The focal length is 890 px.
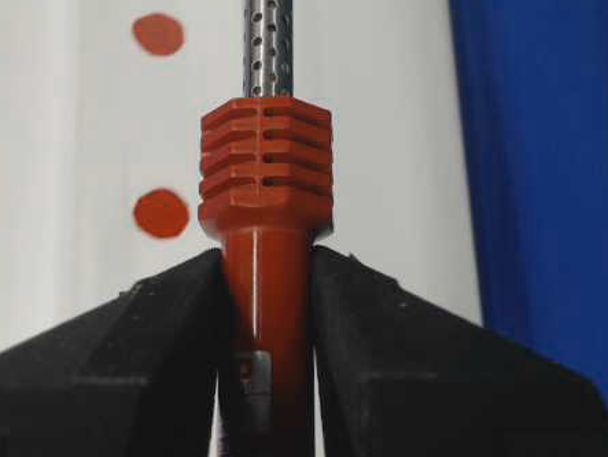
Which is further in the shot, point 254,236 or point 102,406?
point 254,236

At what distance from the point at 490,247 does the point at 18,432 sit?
25.5cm

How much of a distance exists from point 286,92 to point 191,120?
147 millimetres

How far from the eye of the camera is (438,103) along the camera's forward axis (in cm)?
32.5

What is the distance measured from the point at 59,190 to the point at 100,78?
42 millimetres

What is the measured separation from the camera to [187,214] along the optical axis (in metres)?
0.292

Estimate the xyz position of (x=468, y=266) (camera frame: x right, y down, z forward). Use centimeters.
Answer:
(5.6, 1.3, 30.7)

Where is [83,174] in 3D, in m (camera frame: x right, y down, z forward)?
(-0.072, -0.018, 0.290)

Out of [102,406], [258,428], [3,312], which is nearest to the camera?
[102,406]

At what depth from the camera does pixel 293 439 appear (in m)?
0.141

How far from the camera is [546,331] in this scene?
0.308 meters

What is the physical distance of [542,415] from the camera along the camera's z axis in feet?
0.257

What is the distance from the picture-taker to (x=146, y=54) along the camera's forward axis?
0.306m

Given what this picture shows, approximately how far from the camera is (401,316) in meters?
0.108

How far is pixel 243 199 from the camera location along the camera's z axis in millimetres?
148

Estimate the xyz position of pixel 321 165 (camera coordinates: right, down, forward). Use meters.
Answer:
(0.003, -0.011, 0.156)

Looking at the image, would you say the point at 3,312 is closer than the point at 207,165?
No

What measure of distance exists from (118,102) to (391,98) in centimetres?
9.6

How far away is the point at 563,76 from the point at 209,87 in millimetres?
133

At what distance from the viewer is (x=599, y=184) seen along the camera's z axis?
32.8 centimetres

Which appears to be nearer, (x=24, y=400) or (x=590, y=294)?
(x=24, y=400)

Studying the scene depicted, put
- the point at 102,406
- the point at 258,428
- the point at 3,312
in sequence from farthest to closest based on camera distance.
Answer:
the point at 3,312 → the point at 258,428 → the point at 102,406
